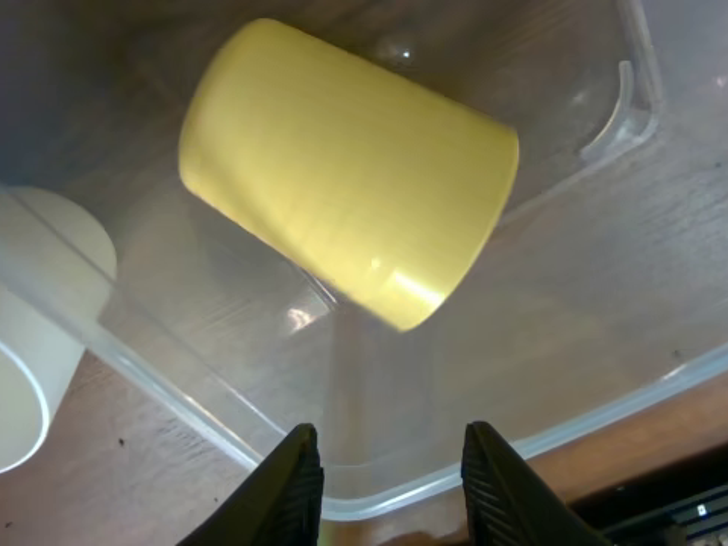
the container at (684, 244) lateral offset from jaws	13.5 centimeters to the right
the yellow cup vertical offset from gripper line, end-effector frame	4.2 centimeters up
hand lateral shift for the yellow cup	1.0 centimeters to the left
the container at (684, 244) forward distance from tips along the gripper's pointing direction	14.3 centimeters
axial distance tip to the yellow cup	5.0 centimeters
